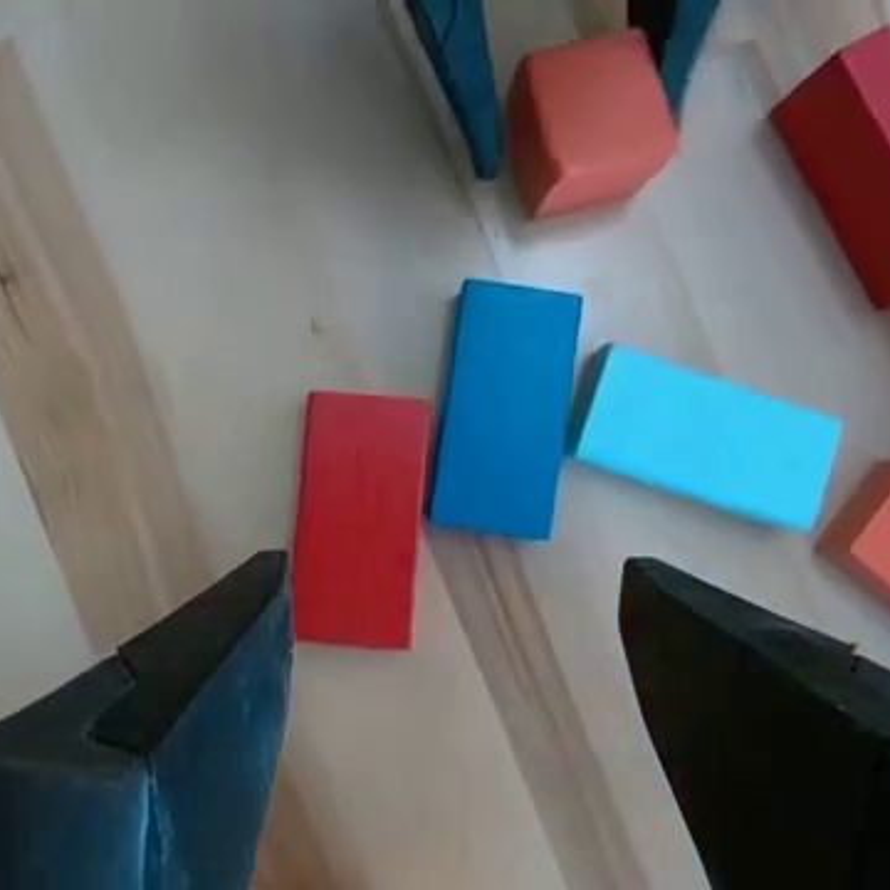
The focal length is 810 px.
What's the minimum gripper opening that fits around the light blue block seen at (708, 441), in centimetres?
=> 2.9 centimeters
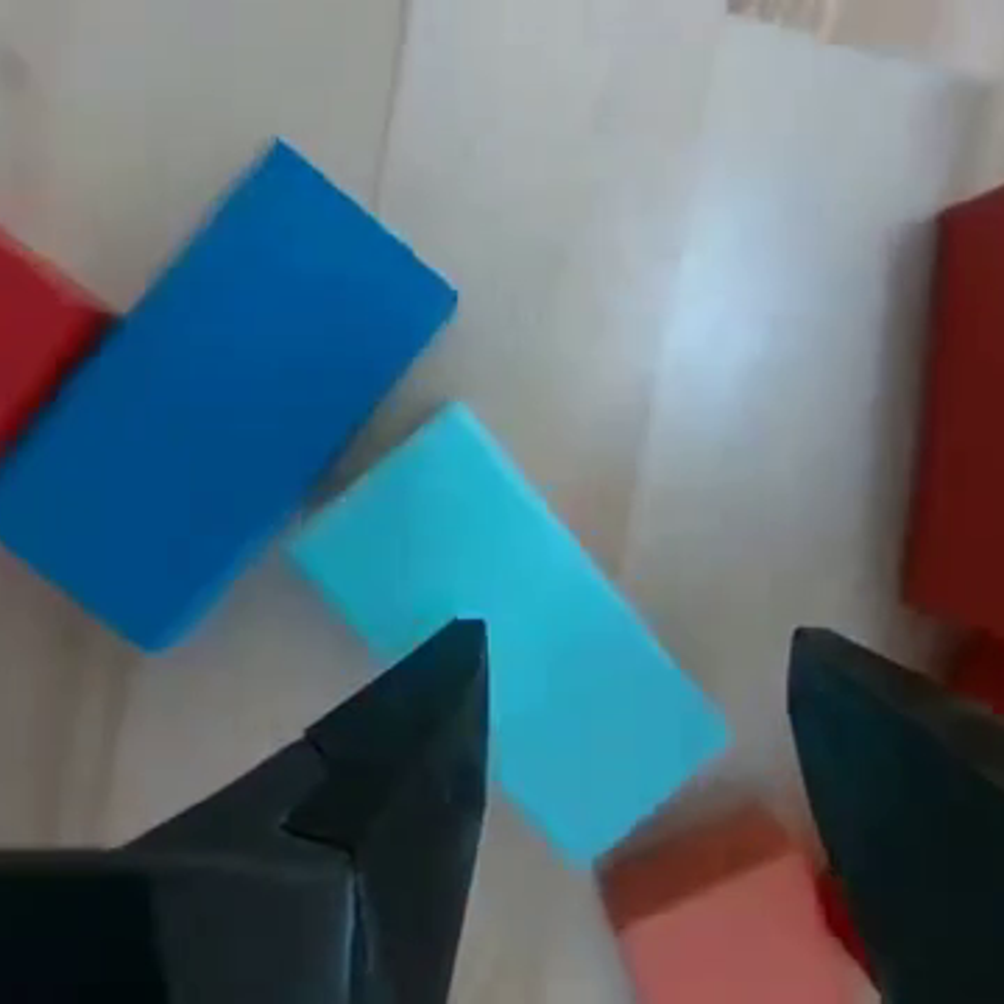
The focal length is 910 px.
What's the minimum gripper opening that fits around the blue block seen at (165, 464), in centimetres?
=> 3.0 centimeters
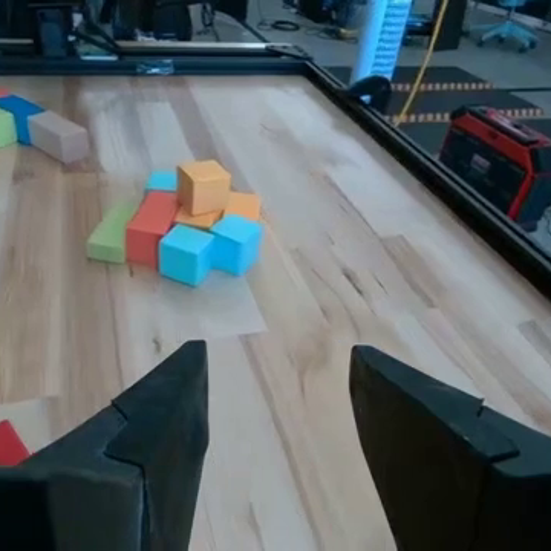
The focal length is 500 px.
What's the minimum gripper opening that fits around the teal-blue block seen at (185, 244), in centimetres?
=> 3.8 centimeters
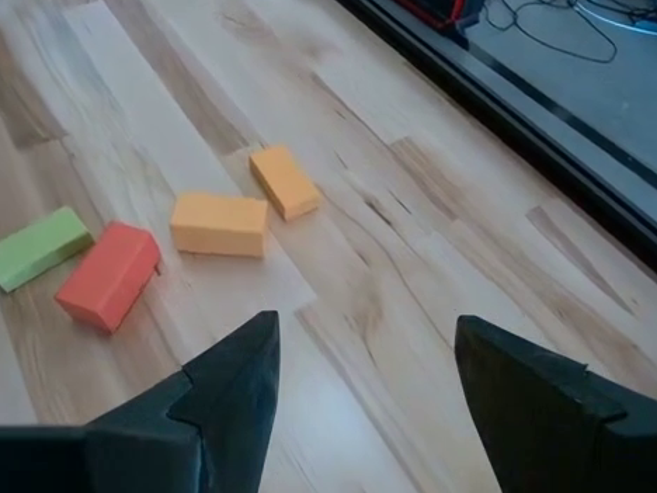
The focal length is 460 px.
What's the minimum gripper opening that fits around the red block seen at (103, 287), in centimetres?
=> 3.9 centimeters
